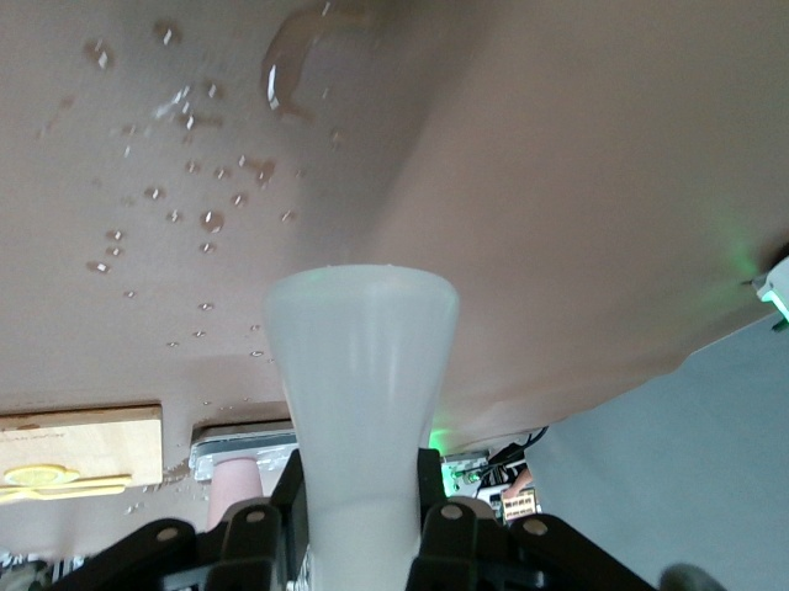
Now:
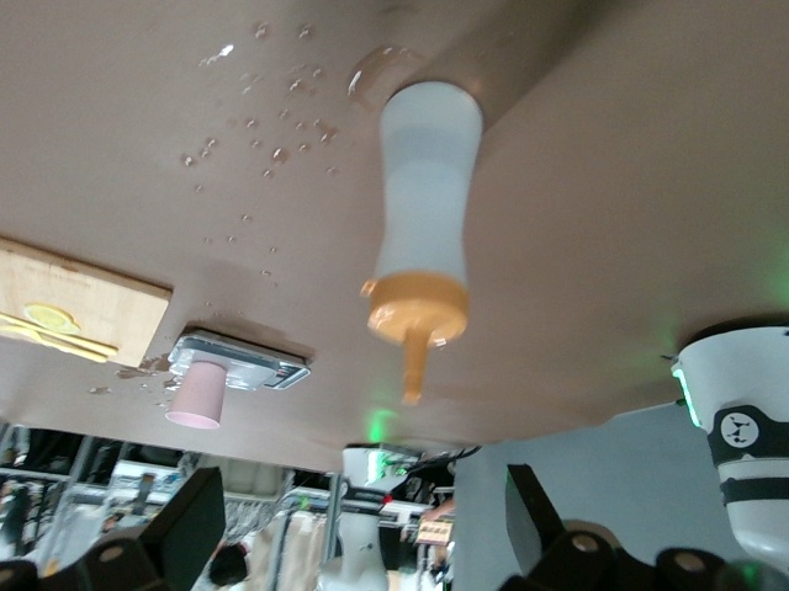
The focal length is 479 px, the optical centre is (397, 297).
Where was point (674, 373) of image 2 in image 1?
[764, 297]
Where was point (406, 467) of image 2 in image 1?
[477, 472]
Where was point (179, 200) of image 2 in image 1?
[114, 314]
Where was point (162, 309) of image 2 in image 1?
[156, 427]
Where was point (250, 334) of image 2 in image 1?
[267, 414]
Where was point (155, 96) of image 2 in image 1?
[7, 203]
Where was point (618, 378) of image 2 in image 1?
[689, 321]
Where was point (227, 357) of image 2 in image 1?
[251, 448]
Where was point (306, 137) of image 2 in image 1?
[236, 185]
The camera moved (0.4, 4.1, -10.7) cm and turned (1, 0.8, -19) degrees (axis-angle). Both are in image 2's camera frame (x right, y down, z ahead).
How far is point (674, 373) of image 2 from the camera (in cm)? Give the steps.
Match in image 1: (764, 297)
Lens distortion: small
With the camera's turn undone = (764, 297) rotated by (-1, -0.8, 19) degrees = (733, 423)
Disparity in x = 733 - 674 = 59 px
Pixels from centre = 733 - 397 = 336 px
Depth = (focal length * move right - pixels from centre * move ahead) / disparity = (479 * 0.4 - 336 * (-10.7)) / 59 = (191.6 - (-3595.2)) / 59 = 3786.8 / 59 = 64.2 cm
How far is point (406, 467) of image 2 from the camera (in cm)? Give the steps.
Match in image 1: (477, 472)
Lens distortion: small
With the camera's turn undone = (477, 472) rotated by (-1, -0.8, 19) degrees = (408, 497)
Disparity in y = 497 - 467 = 30 px
Pixels from centre = 497 - 297 = 200 px
Depth = (focal length * move down - pixels from centre * move ahead) / disparity = (479 * 4.1 - 200 * (-10.7)) / 30 = (1963.9 - (-2140)) / 30 = 4103.9 / 30 = 136.8 cm
